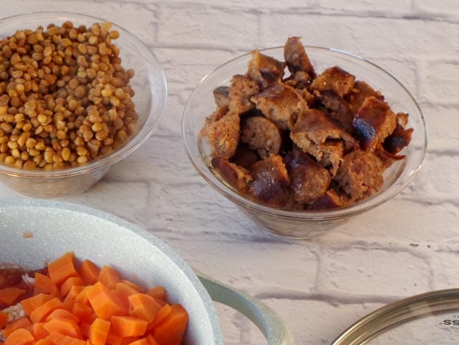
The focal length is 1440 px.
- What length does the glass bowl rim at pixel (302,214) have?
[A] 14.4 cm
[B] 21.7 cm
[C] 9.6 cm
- [A]
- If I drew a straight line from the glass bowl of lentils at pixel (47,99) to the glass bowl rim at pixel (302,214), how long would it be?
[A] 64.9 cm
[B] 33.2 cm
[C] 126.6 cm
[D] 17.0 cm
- [D]
